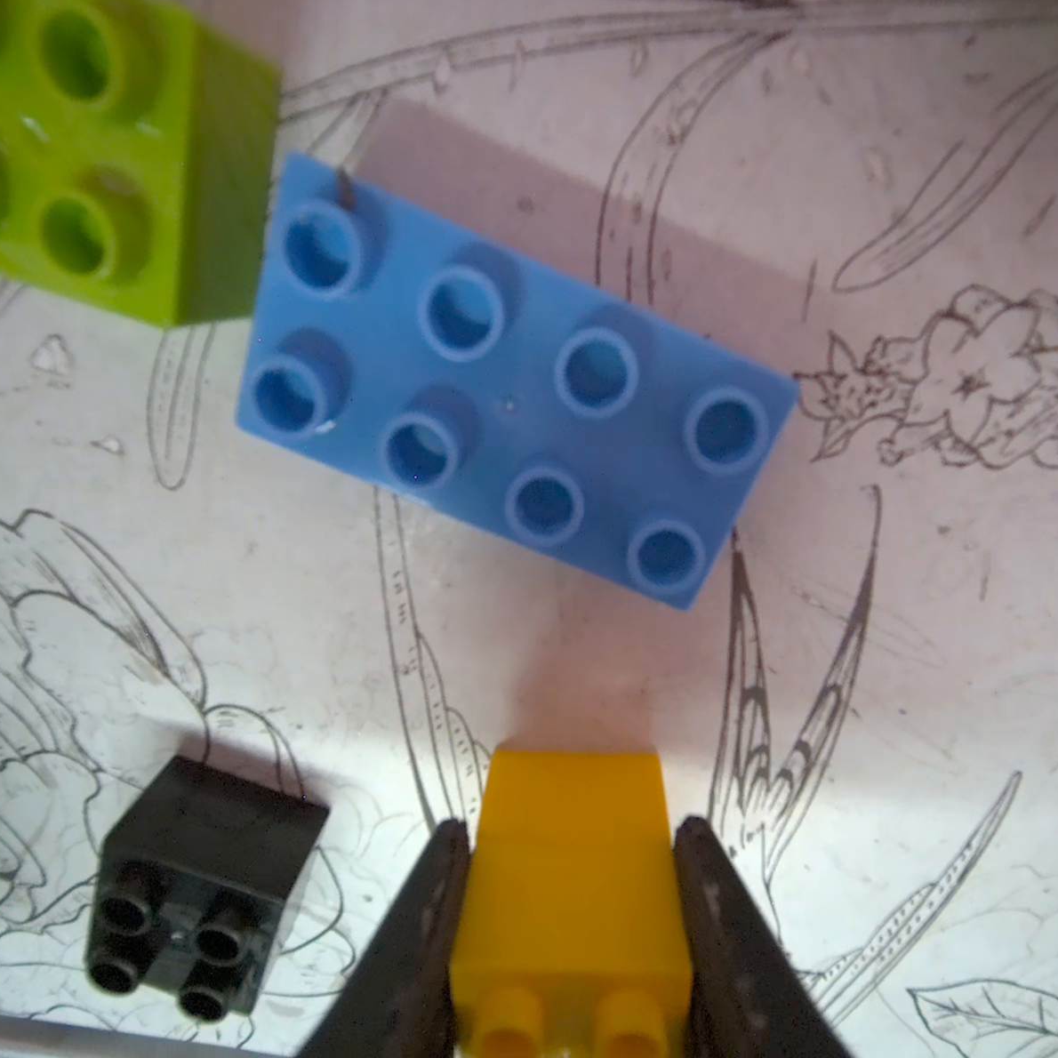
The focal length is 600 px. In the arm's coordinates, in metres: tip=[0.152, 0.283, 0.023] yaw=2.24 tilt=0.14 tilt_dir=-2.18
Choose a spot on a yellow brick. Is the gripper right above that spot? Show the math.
Yellow brick: pixel (568, 879)
Going straight down, the gripper lands at: (574, 855)
Offset right in the image ~ 0.000 m
Offset up in the image ~ 0.004 m
Image right, in the arm's axes = (cos(yaw), sin(yaw)) = (cos(2.24), sin(2.24)) = (-0.620, 0.784)
Image up, in the arm's axes = (-sin(yaw), cos(yaw)) = (-0.784, -0.620)
Move = offset right * image right + offset up * image up = 0.000 * (-0.620, 0.784) + 0.004 * (-0.784, -0.620) = (-0.003, -0.002) m
Goal = tip + move = (0.152, 0.283) + (-0.003, -0.002) = (0.149, 0.281) m
Length of the move = sqrt((-0.003)**2 + (-0.002)**2) = 0.004 m
Lined up (within 0.02 m)? 0.004 < 0.02, so yes
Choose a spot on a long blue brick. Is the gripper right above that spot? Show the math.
Long blue brick: pixel (517, 390)
Going straight down, the gripper lands at: (574, 855)
Offset right in the image ~ -0.007 m
Offset up in the image ~ 0.069 m
Image right, in the arm's axes = (cos(yaw), sin(yaw)) = (cos(2.24), sin(2.24)) = (-0.620, 0.784)
Image up, in the arm's axes = (-sin(yaw), cos(yaw)) = (-0.784, -0.620)
Move = offset right * image right + offset up * image up = -0.007 * (-0.620, 0.784) + 0.069 * (-0.784, -0.620) = (-0.050, -0.048) m
Goal = tip + move = (0.152, 0.283) + (-0.050, -0.048) = (0.102, 0.235) m
Length of the move = sqrt((-0.050)**2 + (-0.048)**2) = 0.069 m
Lined up (within 0.02 m)? 0.069 >= 0.02, so no
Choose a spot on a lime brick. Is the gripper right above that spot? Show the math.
Lime brick: pixel (75, 150)
Going straight down, the gripper lands at: (574, 855)
Offset right in the image ~ -0.054 m
Offset up in the image ~ 0.093 m
Image right, in the arm's axes = (cos(yaw), sin(yaw)) = (cos(2.24), sin(2.24)) = (-0.620, 0.784)
Image up, in the arm's axes = (-sin(yaw), cos(yaw)) = (-0.784, -0.620)
Move = offset right * image right + offset up * image up = -0.054 * (-0.620, 0.784) + 0.093 * (-0.784, -0.620) = (-0.039, -0.100) m
Goal = tip + move = (0.152, 0.283) + (-0.039, -0.100) = (0.113, 0.183) m
Length of the move = sqrt((-0.039)**2 + (-0.100)**2) = 0.107 m
Lined up (within 0.02 m)? 0.107 >= 0.02, so no
